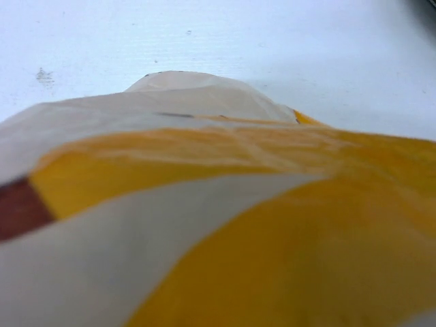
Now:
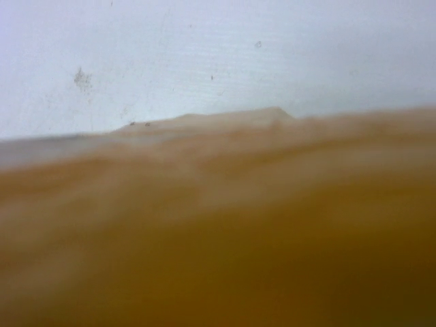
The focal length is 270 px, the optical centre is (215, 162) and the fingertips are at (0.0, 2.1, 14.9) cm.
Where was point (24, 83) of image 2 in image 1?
out of view
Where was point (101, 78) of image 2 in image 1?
[62, 73]
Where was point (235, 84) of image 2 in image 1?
[175, 64]
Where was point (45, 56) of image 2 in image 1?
[6, 60]
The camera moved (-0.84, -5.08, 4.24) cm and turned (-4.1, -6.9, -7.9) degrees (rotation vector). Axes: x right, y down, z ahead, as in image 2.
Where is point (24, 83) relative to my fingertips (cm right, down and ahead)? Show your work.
In image 1: out of view, so can't triangulate
Depth by eye: about 22.9 cm
Right of the camera: about -16.5 cm
Down from the camera: about -6.8 cm
From the fingertips = (right, down, depth) - fingertips = (-16.5, -6.8, 22.9) - (0.0, 2.1, 14.9) = (-16.5, -8.9, 8.0) cm
Between the fingers? no
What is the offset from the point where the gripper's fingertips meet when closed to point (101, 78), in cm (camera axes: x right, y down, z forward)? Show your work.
In image 1: (62, 73)
Lens distortion: small
Corrected for the turn = (62, 73) rotated by (4.1, 6.9, 7.9) degrees = (113, 39)
Parallax in y = 39 - 78 = -39 px
Pixels from centre = 39 - 162 = -123 px
Depth = (focal length * move down - pixels from centre * move ahead) / parallax = (270 * (-5.08) - (-123) * 4.24) / (-39) = (-1371.6 - (-521.52)) / (-39) = -850.08 / (-39) = 21.8 cm
Right of the camera = (x - centre x) * depth / focal length = (101 - 215) * 21.8 / 270 = -9.2 cm
Down from the camera = (y - centre y) * depth / focal length = (78 - 162) * 21.8 / 270 = -6.8 cm
From the fingertips = (right, down, depth) - fingertips = (-9.2, -6.8, 21.8) - (0.0, 2.1, 14.9) = (-9.2, -8.9, 6.9) cm
Between the fingers? no
